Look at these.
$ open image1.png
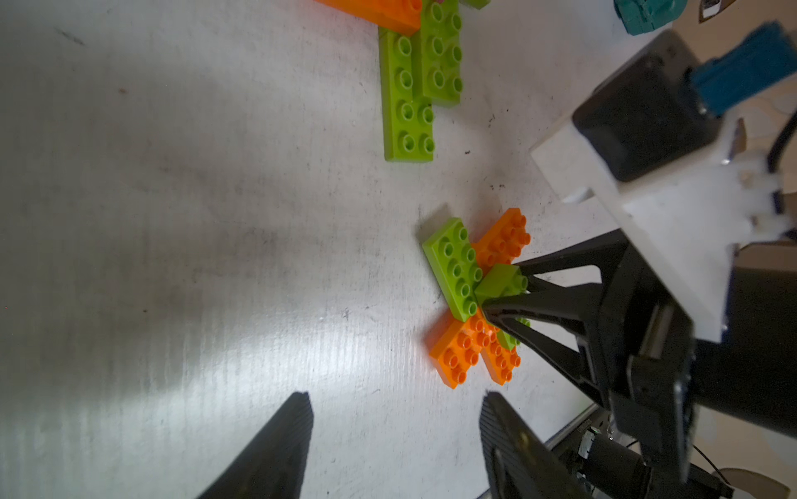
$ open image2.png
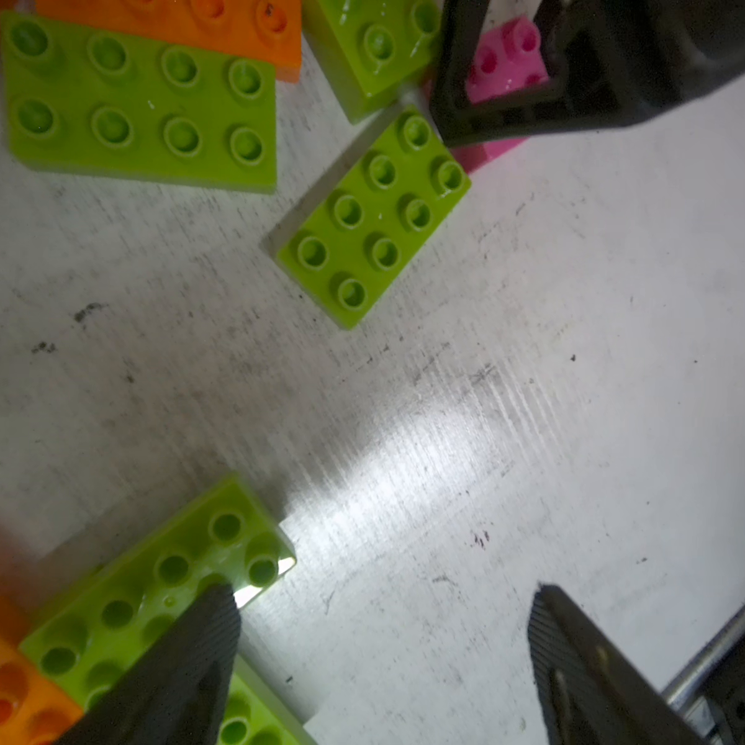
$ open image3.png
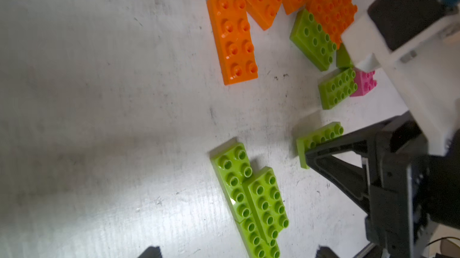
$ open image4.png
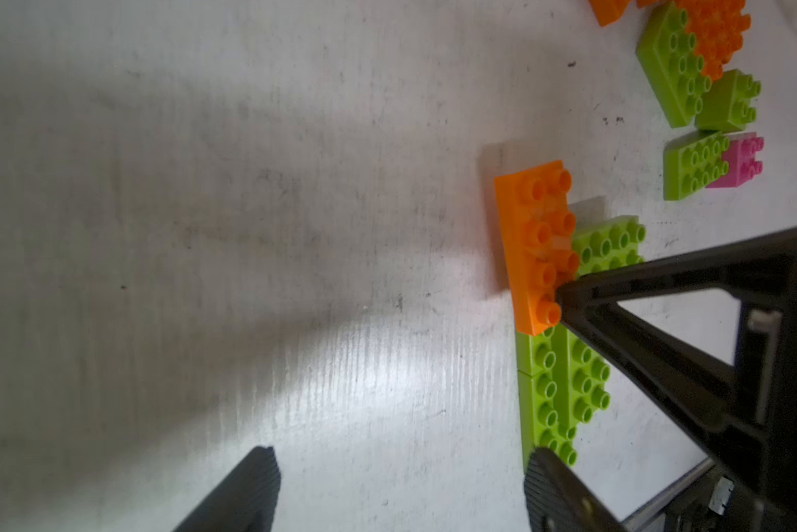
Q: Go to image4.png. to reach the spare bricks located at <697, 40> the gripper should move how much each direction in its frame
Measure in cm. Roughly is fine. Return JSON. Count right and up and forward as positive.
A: {"right_cm": 18, "up_cm": 11, "forward_cm": 18}
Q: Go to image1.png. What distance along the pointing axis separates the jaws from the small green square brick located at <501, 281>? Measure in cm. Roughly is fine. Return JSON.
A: {"estimate_cm": 10}
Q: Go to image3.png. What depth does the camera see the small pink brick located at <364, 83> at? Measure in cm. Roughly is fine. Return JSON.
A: {"estimate_cm": 27}
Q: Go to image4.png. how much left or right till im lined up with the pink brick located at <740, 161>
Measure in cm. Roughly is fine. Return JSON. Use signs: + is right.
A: {"right_cm": 24}
